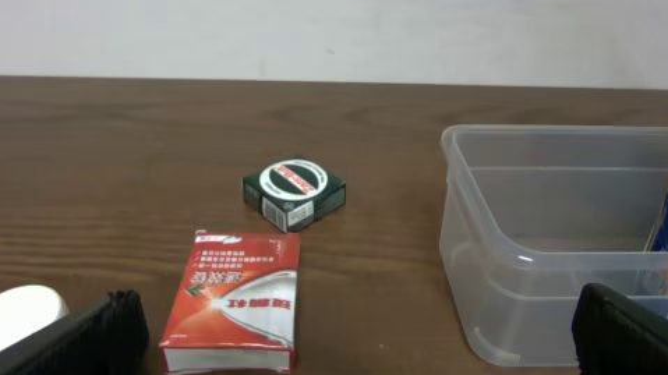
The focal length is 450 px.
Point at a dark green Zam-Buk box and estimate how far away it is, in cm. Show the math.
Location: (294, 191)
Edge pixels: (258, 210), (333, 175)
Size in the image = sqrt((333 - 258)**2 + (210 - 175)**2) = 83 px
Actual size ~ 6.7 cm
Distance = focal length * actual size / size in the image = 450 * 6.7 / 83 = 36.3 cm
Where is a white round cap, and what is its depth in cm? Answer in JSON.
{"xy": [28, 307], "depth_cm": 16.2}
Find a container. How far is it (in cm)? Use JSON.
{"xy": [558, 188], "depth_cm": 33.7}
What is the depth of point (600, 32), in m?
0.605
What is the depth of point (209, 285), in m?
0.272
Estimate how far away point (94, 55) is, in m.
0.585
